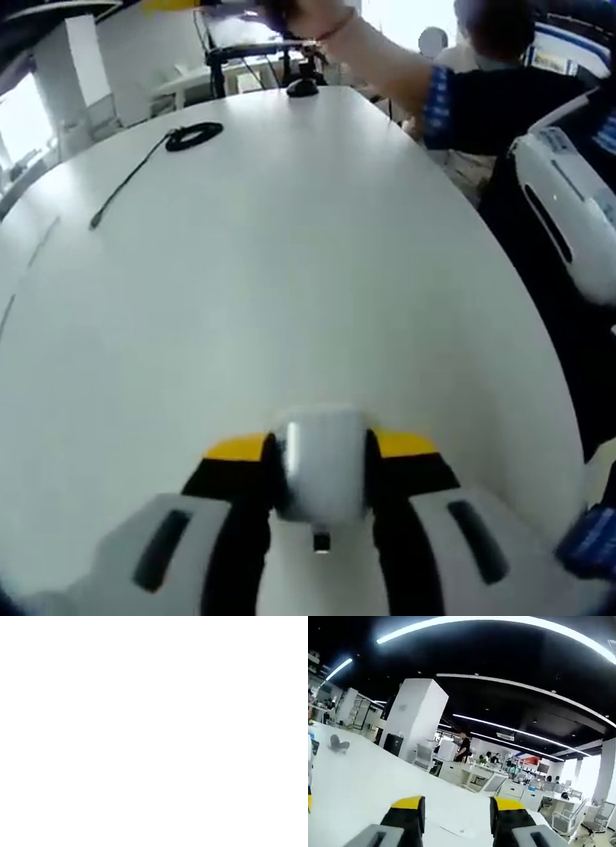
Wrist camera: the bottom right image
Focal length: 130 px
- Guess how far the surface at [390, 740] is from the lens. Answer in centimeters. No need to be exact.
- 271 centimeters
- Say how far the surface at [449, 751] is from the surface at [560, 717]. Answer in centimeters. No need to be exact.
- 313 centimeters
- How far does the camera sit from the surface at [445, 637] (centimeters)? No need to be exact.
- 197 centimeters
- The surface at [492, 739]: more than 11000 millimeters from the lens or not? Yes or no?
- no
